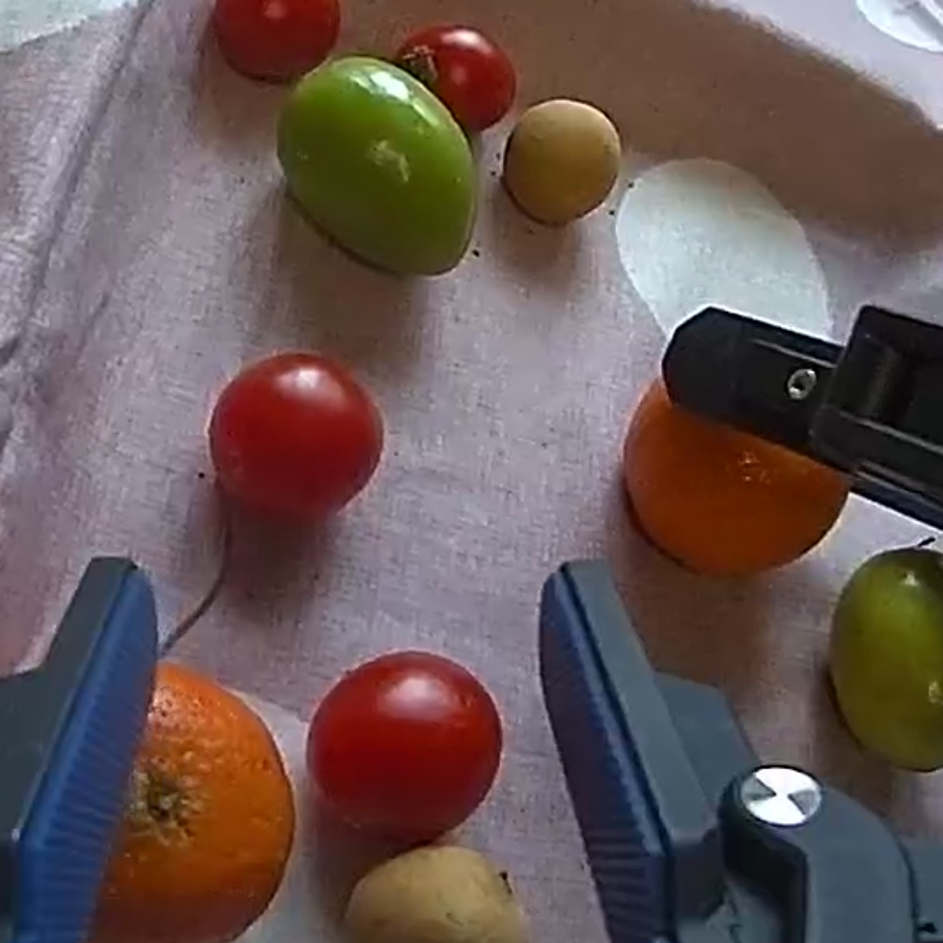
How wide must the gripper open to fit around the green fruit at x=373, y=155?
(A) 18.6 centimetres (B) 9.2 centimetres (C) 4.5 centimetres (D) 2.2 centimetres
C

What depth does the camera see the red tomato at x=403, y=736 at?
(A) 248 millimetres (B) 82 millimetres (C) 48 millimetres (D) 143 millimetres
D

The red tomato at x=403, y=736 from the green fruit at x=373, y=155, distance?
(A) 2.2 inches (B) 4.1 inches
B

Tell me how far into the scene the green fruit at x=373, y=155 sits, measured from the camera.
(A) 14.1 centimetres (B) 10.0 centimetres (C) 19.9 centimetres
C

